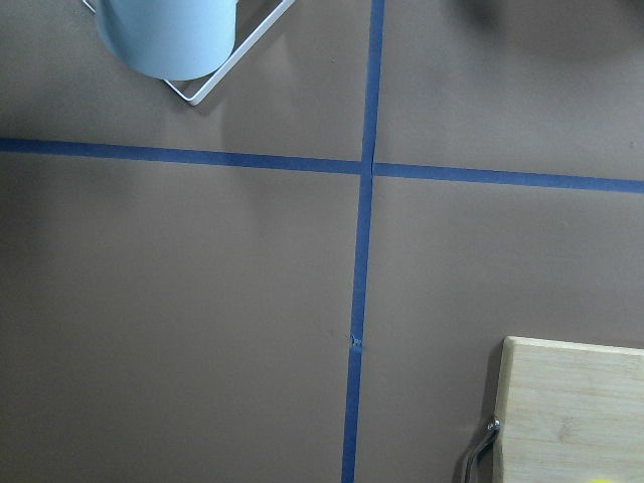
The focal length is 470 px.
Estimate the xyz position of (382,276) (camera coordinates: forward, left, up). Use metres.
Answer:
(0.363, -0.047, -0.025)

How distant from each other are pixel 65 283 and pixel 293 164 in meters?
0.194

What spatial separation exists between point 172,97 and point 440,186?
215mm

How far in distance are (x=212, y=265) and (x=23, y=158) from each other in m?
0.161

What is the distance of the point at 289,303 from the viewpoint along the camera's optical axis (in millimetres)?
360

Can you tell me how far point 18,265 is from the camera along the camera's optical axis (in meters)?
0.351

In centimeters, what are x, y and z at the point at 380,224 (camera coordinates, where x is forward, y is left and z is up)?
(36.1, -4.5, 1.5)

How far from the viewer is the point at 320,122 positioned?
35.7cm

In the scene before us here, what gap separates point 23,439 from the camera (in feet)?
1.165

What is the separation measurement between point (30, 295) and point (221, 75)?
8.63 inches

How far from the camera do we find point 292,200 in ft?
1.175

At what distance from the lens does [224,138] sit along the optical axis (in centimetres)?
35.5

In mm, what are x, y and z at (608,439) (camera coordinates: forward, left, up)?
(356, -219, -149)

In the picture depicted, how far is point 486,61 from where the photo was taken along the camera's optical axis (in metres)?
0.361

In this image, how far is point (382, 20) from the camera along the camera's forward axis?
14.05 inches

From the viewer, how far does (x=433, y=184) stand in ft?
1.188

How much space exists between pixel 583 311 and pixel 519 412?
0.309 feet

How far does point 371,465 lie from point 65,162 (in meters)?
0.330
